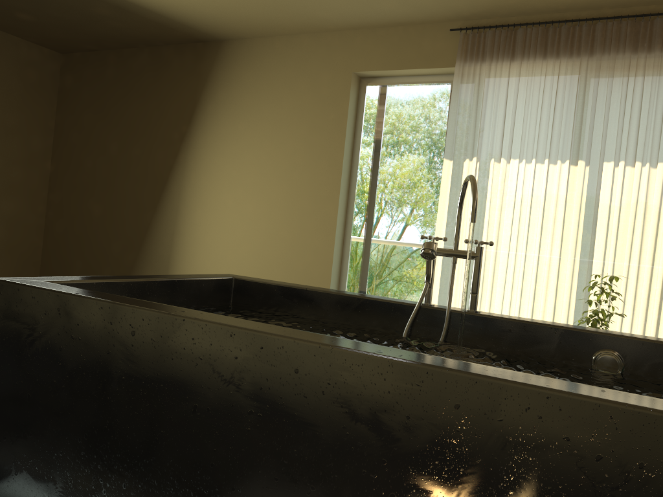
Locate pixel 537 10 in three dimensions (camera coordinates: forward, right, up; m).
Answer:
(3.95, 1.42, 1.58)

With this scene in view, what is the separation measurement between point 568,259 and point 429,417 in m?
3.18

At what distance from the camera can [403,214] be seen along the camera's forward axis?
4596 mm

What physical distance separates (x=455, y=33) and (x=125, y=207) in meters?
3.55

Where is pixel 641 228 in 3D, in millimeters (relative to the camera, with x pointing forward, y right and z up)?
(3652, 1975, 74)

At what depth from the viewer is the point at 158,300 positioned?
2.02 meters

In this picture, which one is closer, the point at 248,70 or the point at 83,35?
the point at 248,70

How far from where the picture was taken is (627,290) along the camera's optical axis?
3667 mm

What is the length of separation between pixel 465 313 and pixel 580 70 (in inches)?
109

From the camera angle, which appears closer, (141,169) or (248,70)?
(248,70)

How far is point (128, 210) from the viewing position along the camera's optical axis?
5739mm

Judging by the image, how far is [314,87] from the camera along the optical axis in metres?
4.83

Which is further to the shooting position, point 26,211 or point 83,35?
point 26,211

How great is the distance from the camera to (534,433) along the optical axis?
92cm

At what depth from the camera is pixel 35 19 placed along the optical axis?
5.22m

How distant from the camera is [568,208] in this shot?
3.84 metres

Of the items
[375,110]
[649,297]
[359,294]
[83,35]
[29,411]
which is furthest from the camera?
[83,35]

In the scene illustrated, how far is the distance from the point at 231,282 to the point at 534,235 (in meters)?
2.38

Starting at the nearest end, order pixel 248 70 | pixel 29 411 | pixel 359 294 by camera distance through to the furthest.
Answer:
pixel 29 411 < pixel 359 294 < pixel 248 70

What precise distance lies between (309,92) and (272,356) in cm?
397

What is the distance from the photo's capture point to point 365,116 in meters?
4.79

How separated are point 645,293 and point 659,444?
3164mm

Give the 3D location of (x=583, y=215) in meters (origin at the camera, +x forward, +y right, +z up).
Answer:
(3.80, 1.66, 0.16)
